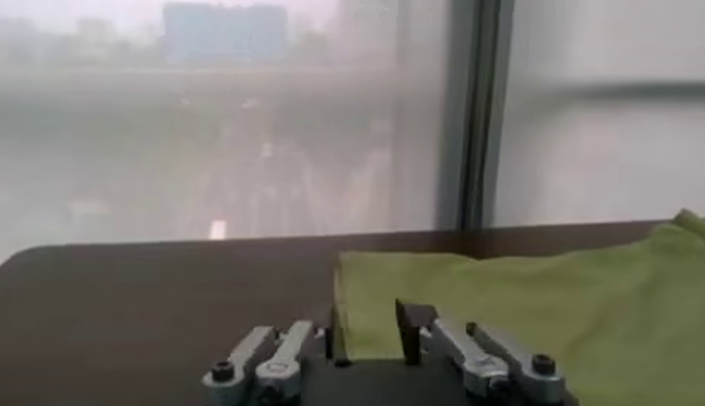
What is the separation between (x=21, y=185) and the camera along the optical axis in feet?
2.109

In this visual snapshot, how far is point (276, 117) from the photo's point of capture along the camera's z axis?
2.206 ft

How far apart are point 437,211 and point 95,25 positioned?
1.726ft

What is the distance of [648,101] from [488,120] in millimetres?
259

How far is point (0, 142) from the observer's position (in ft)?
2.043

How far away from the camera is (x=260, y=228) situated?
712mm

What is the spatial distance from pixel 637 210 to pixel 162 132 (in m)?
0.745

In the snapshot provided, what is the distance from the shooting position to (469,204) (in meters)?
0.728

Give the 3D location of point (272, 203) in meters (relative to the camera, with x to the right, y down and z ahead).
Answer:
(-0.117, 0.000, 0.707)

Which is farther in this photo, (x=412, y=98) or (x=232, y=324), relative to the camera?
(x=412, y=98)

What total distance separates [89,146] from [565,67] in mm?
679

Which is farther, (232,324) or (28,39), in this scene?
(28,39)

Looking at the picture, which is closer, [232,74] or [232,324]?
[232,324]

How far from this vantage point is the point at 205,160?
675mm

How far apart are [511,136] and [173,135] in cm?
48.8

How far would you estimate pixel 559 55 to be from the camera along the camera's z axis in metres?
0.701

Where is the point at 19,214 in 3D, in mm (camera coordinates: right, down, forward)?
(-452, 16, 652)

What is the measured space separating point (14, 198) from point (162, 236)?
0.198m

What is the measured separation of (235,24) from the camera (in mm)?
624

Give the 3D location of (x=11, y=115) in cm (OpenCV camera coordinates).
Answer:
(-43.9, -11.2, 61.5)

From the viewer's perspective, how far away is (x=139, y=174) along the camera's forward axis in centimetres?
66.6
